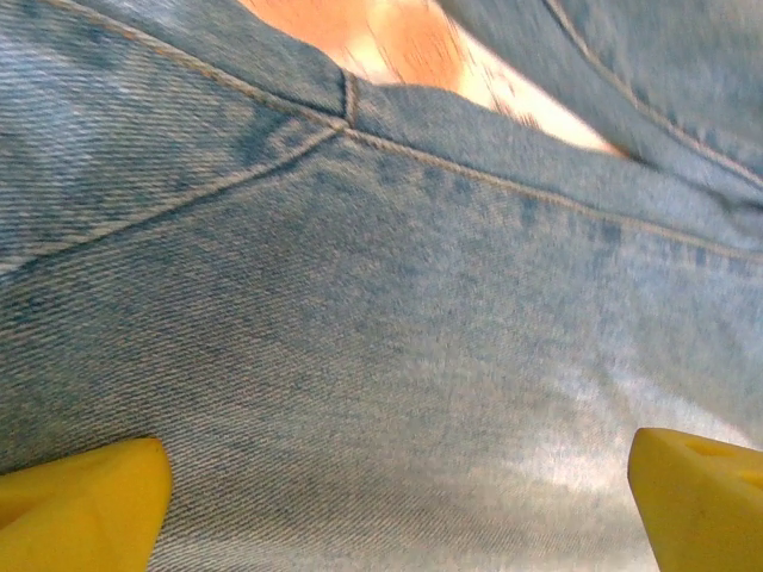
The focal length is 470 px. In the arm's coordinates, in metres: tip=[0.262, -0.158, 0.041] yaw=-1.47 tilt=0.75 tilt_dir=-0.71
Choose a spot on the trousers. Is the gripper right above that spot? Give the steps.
Trousers: at (396, 318)
Where the gripper would land: (333, 428)
Gap right in the picture ≈ 0.019 m
Gap up in the picture ≈ 0.026 m
Picture right, in the arm's axes = (cos(yaw), sin(yaw)) = (cos(-1.47), sin(-1.47)) = (0.101, -0.995)
Picture up, in the arm's axes = (-sin(yaw), cos(yaw)) = (0.995, 0.101)
Move = gap right * picture right + gap up * picture up = 0.019 * (0.101, -0.995) + 0.026 * (0.995, 0.101) = (0.028, -0.016) m
Goal = tip + move = (0.262, -0.158) + (0.028, -0.016) = (0.290, -0.174) m
Distance to move = sqrt(0.028^2 + (-0.016)^2) = 0.032 m
Lined up (within 0.02 m)? 0.032 >= 0.02, so no
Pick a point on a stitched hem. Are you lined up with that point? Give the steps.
Stitched hem: at (652, 112)
Where the gripper would land: (333, 428)
Gap right in the picture ≈ 0.152 m
Gap up in the picture ≈ 0.111 m
Picture right, in the arm's axes = (cos(yaw), sin(yaw)) = (cos(-1.47), sin(-1.47)) = (0.101, -0.995)
Picture up, in the arm's axes = (-sin(yaw), cos(yaw)) = (0.995, 0.101)
Move = gap right * picture right + gap up * picture up = 0.152 * (0.101, -0.995) + 0.111 * (0.995, 0.101) = (0.126, -0.140) m
Goal = tip + move = (0.262, -0.158) + (0.126, -0.140) = (0.388, -0.298) m
Distance to move = sqrt(0.126^2 + (-0.140)^2) = 0.188 m
Lined up (within 0.02 m)? 0.188 >= 0.02, so no
